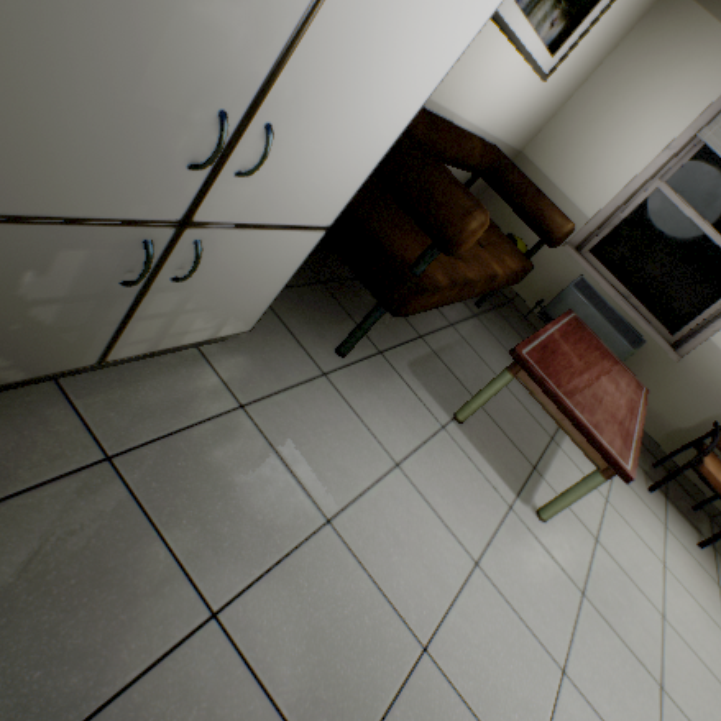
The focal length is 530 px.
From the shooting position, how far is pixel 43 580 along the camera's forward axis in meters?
1.24

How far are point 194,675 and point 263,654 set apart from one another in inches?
7.2

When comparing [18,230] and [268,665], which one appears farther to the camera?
[268,665]

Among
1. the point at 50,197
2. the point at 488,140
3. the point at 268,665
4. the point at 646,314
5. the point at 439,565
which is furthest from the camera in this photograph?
the point at 646,314

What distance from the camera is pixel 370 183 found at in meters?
2.67

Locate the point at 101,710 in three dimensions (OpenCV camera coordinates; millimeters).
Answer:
(-515, 701, 1155)

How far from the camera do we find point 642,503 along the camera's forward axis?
359cm

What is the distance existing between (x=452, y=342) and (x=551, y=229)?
1174mm

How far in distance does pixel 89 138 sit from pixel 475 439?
2.27 meters

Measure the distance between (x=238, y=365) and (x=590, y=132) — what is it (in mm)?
3727

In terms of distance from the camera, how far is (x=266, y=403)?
78.9 inches

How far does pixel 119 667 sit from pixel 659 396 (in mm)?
4372

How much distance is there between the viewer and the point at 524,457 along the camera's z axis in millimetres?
2963

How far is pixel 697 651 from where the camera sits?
2.73m

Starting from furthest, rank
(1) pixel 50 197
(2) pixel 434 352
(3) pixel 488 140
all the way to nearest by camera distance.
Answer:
(3) pixel 488 140
(2) pixel 434 352
(1) pixel 50 197

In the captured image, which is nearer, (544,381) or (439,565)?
(439,565)

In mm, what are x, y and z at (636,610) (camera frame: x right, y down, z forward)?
(1410, 1263, 2627)

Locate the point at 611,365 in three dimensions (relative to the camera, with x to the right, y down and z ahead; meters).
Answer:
(1.70, 0.03, 3.41)

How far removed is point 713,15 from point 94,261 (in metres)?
4.63

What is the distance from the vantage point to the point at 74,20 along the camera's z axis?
753 mm

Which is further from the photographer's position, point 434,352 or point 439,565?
point 434,352

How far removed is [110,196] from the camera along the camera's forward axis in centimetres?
106

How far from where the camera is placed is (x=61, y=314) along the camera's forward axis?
1.27 meters
